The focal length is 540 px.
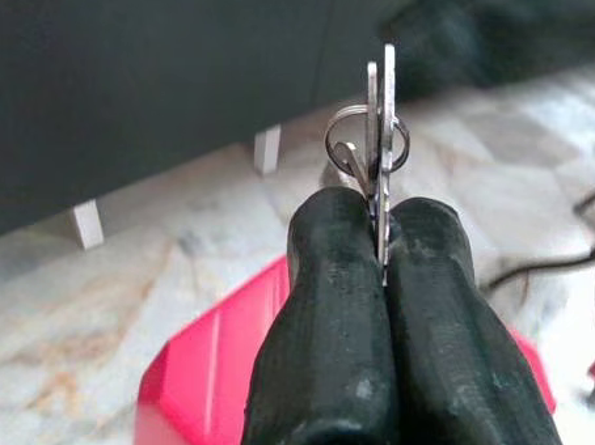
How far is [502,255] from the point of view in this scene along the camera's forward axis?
1.10m

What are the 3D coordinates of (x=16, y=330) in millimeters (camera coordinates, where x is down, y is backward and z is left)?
(179, -909, 466)

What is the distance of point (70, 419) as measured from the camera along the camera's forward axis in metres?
0.82

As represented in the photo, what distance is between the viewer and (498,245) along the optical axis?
111.8 centimetres

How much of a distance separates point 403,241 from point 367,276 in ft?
0.05

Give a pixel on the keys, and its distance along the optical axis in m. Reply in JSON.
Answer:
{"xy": [379, 140], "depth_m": 0.095}

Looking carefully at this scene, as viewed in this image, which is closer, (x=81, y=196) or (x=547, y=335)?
(x=81, y=196)

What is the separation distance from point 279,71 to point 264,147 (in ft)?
0.93

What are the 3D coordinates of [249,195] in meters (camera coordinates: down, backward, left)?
(-0.058, -1.150, 0.103)

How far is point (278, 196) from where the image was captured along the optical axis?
115.5 cm

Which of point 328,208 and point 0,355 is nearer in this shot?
point 328,208

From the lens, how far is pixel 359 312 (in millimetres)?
63

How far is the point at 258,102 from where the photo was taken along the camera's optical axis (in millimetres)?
869

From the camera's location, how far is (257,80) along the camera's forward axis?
0.84 m

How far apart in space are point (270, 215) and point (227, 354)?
2.304ft

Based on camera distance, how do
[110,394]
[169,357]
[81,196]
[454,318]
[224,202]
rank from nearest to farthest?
[454,318], [169,357], [81,196], [110,394], [224,202]

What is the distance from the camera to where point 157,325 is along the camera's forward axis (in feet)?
3.06

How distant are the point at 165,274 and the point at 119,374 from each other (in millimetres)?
201
